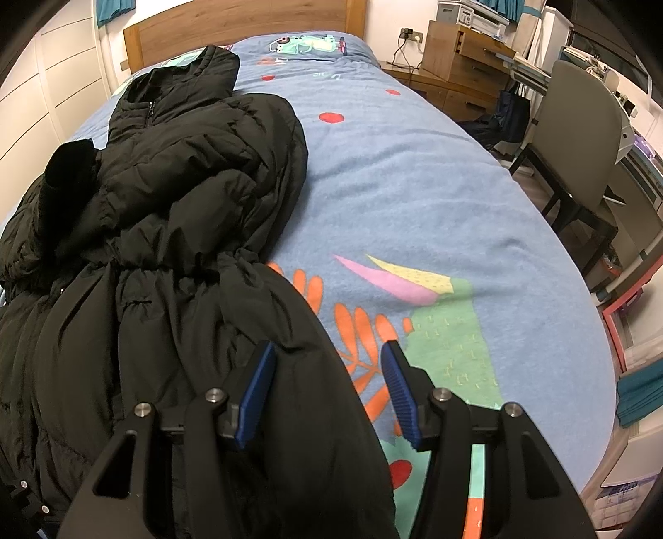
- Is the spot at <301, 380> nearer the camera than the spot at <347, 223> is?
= yep
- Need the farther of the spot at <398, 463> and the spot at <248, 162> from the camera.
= spot at <248, 162>
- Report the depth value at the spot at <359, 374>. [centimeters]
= 16.1
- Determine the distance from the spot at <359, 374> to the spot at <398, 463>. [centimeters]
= 6.9
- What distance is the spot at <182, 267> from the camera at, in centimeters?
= 15.1
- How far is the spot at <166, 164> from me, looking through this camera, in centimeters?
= 14.9
